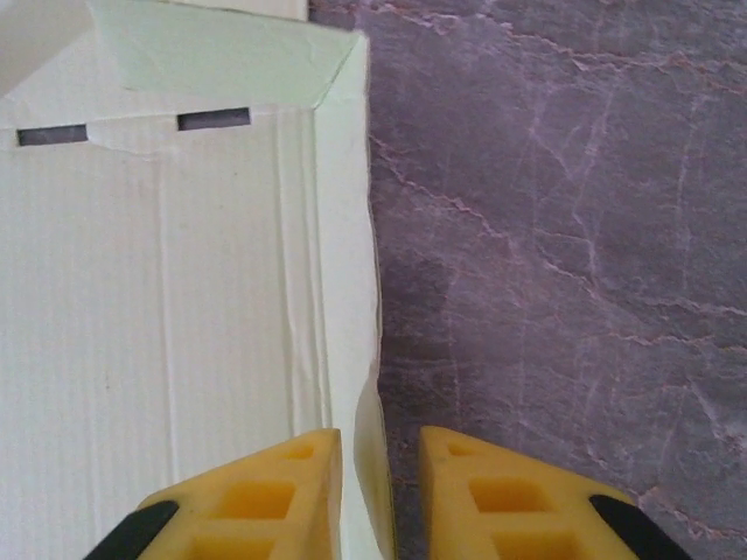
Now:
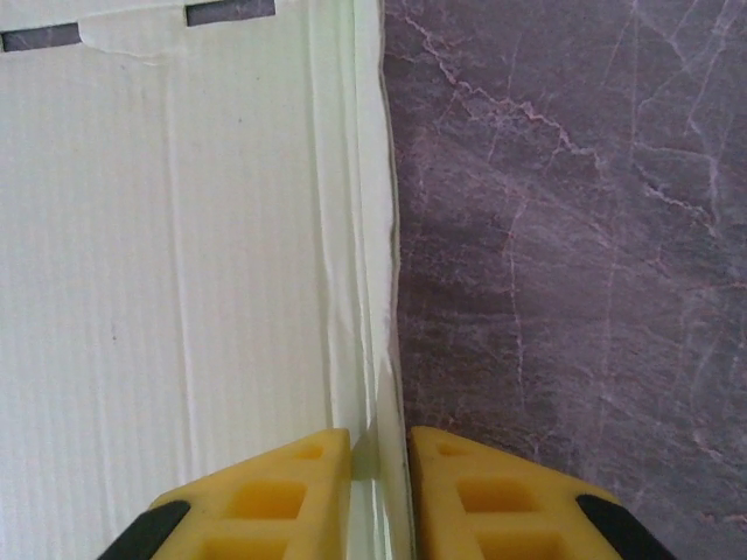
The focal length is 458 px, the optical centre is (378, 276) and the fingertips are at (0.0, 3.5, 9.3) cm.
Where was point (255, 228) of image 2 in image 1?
[233, 292]
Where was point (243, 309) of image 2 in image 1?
[222, 361]
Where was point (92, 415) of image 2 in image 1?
[85, 456]
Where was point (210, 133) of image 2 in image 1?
[196, 216]
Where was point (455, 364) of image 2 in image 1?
[408, 400]
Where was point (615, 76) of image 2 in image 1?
[520, 181]
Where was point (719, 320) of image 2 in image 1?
[601, 360]
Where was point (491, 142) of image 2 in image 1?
[432, 228]
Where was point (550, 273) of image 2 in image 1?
[478, 327]
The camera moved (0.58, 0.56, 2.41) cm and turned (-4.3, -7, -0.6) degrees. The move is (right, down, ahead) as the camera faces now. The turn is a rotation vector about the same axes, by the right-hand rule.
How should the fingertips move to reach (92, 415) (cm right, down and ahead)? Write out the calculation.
Same point in image 1: (85, 456)
Lens distortion: small
Corrected for the turn = (85, 456) rotated by (4.3, 7, 0.6) degrees = (163, 405)
Parallax in x = 163 - 92 = 71 px
Pixels from centre = 163 - 378 = -215 px
Depth = (focal length · move right - pixels from centre · move ahead) / parallax = (458 · 0.58 - (-215) · 2.41) / 71 = (265.64 - (-518.15)) / 71 = 783.79 / 71 = 11.0 cm
Right of the camera = (x - centre x) · depth / focal length = (92 - 378) · 11.0 / 458 = -6.9 cm
Down from the camera = (y - centre y) · depth / focal length = (415 - 276) · 11.0 / 458 = 3.3 cm
From the fingertips = (right, down, depth) - fingertips = (-6.9, 3.3, 11.0) - (0.0, 3.5, 9.3) = (-6.9, -0.2, 1.7) cm
Between the fingers? no
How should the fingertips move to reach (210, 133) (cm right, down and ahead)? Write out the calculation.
Same point in image 1: (196, 216)
Lens distortion: small
Corrected for the turn = (196, 216) rotated by (4.3, 7, 0.6) degrees = (257, 182)
Parallax in y = 182 - 133 = 49 px
Pixels from centre = 182 - 276 = -94 px
Depth = (focal length · move down - pixels from centre · move ahead) / parallax = (458 · 0.56 - (-94) · 2.41) / 49 = (256.48 - (-226.54)) / 49 = 483.02 / 49 = 9.9 cm
Right of the camera = (x - centre x) · depth / focal length = (210 - 378) · 9.9 / 458 = -3.6 cm
Down from the camera = (y - centre y) · depth / focal length = (133 - 276) · 9.9 / 458 = -3.1 cm
From the fingertips = (right, down, depth) - fingertips = (-3.6, -3.1, 9.9) - (0.0, 3.5, 9.3) = (-3.6, -6.6, 0.6) cm
Between the fingers? no
